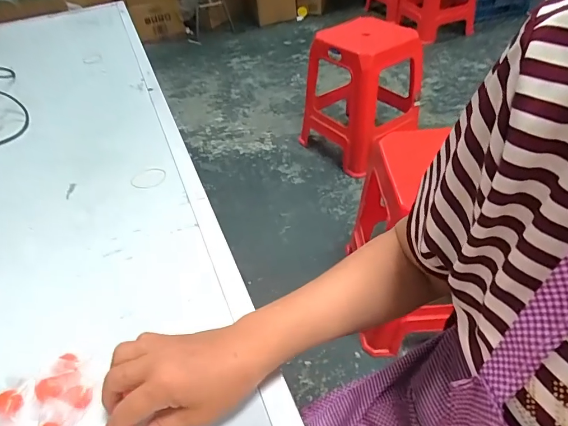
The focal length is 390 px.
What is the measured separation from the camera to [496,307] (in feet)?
0.764

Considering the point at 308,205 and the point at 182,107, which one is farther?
the point at 182,107

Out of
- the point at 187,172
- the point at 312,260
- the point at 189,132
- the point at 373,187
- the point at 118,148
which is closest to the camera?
the point at 187,172

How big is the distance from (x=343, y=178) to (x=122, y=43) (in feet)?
3.029

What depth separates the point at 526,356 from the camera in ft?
0.691

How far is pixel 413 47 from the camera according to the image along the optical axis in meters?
1.441

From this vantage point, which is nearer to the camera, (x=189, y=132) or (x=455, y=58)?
(x=189, y=132)

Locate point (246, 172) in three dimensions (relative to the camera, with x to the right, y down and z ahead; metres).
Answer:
(-0.162, -0.179, 1.709)

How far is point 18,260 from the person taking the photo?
0.497 m

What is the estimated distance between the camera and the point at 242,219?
1.466 m

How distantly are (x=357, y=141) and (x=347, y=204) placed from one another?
25.7cm

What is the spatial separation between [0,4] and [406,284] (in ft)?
8.072

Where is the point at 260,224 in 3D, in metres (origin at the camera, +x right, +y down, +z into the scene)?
(-0.085, 0.041, 1.440)

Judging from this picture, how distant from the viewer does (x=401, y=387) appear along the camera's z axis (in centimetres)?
39.5

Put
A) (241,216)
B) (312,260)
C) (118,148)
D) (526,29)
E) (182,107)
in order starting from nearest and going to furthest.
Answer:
(526,29) < (118,148) < (312,260) < (241,216) < (182,107)

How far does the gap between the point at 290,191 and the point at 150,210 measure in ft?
3.493

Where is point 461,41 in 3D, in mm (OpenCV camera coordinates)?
(1145, -1108, 2520)

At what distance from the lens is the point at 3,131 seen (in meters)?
0.720

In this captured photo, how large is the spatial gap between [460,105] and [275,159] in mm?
1016

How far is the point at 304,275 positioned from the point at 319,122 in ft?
2.191

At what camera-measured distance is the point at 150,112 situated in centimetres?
77.8

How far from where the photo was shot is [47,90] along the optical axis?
1.234m

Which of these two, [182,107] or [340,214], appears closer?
[340,214]
